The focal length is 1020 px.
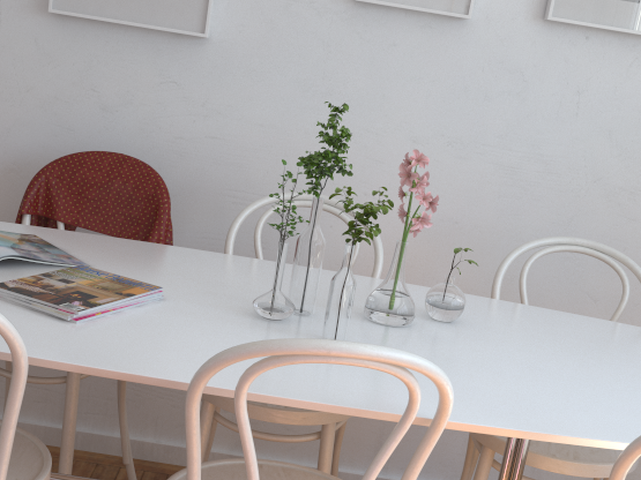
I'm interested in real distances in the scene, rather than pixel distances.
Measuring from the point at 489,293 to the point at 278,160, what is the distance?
0.72 m

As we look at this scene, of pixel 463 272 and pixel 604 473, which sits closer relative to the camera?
pixel 604 473

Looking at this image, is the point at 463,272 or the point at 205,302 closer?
the point at 205,302

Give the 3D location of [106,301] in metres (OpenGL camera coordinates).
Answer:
(-0.38, -0.11, -1.81)

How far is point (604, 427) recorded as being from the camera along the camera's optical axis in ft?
5.40

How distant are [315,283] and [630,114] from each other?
1.30 meters

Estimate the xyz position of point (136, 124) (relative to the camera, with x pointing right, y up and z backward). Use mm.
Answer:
(-513, 322, -2871)

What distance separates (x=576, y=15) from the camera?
2776mm

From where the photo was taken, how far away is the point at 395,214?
2.92 metres

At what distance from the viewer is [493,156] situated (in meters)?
2.89

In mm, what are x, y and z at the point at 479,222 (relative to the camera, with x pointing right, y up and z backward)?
(451, 49, -2926)

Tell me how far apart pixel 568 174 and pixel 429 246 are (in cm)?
43

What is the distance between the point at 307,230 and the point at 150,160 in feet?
3.38

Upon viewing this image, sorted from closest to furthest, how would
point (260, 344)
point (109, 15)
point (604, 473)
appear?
point (260, 344), point (604, 473), point (109, 15)

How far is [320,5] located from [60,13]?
0.70 meters

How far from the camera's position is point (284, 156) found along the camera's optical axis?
289 cm

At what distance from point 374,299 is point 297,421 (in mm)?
361

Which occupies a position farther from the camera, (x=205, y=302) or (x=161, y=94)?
(x=161, y=94)

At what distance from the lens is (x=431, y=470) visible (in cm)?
307

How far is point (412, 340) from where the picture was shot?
1.96 m

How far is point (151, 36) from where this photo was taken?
2.83m

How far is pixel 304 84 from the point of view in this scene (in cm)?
285

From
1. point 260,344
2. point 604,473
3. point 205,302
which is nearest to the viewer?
point 260,344
